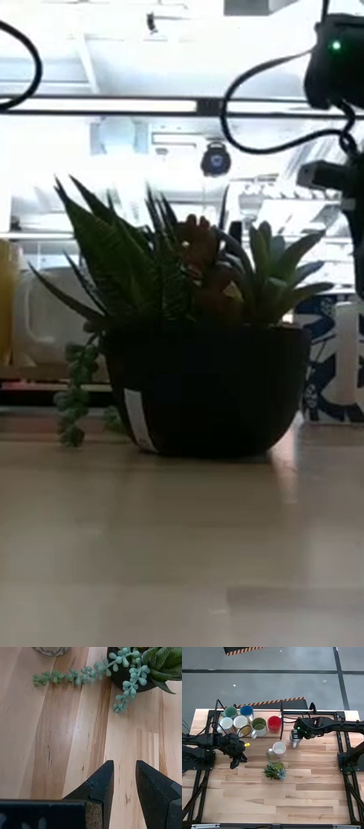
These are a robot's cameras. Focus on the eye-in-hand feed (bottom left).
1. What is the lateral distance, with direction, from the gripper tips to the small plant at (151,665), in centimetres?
Measured left/right from the fingertips, the small plant at (151,665) sits 4 centimetres to the right.
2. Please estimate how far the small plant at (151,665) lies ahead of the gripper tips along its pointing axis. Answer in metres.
In the pointing direction, the distance still to close between the jaws and the small plant at (151,665) is 0.12 metres.
